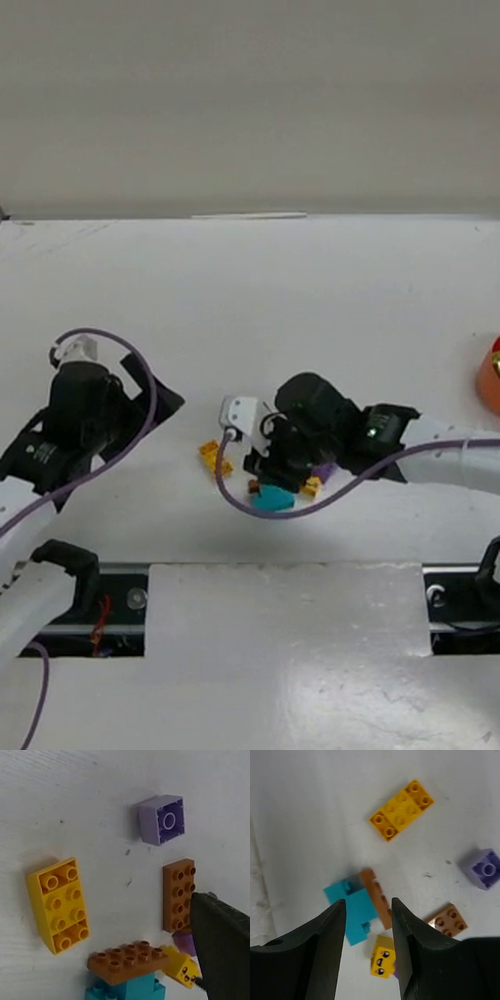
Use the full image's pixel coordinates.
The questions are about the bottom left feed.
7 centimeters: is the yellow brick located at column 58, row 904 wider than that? no
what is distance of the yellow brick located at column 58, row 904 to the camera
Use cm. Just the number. 26.8
